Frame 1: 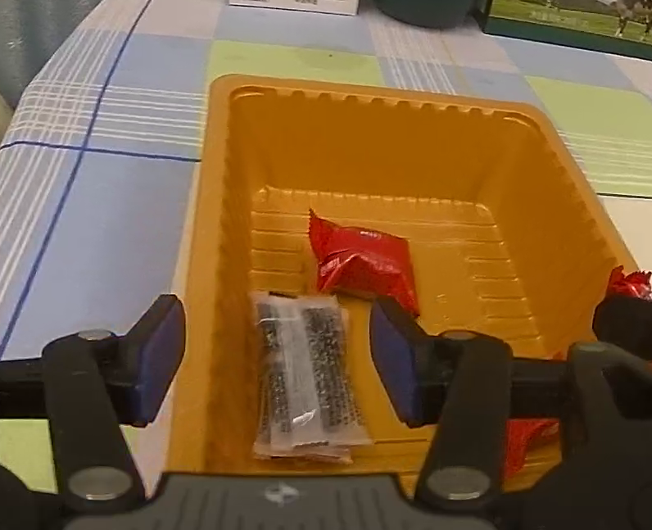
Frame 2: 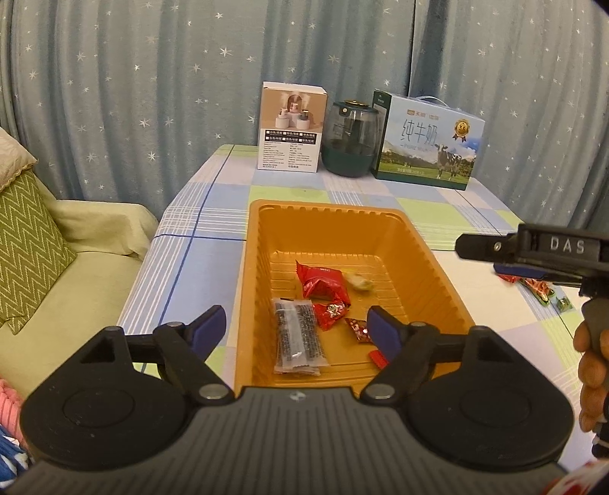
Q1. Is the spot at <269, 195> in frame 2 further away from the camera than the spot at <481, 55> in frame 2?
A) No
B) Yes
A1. A)

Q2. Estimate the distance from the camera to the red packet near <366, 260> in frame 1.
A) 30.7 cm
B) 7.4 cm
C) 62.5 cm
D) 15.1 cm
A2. A)

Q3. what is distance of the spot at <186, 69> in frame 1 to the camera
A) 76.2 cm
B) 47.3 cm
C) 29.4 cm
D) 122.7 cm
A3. B)

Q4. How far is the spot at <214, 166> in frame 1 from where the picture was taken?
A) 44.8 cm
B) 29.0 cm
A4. B)

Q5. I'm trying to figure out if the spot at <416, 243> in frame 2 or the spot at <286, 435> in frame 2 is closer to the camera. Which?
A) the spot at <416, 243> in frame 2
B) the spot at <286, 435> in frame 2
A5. B)

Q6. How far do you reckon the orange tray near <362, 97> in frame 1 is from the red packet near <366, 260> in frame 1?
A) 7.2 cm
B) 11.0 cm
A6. B)

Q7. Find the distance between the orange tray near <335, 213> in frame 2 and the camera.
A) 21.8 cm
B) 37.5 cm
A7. B)

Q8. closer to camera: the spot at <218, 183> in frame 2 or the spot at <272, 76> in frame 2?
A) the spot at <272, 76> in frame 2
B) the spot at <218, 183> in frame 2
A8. B)

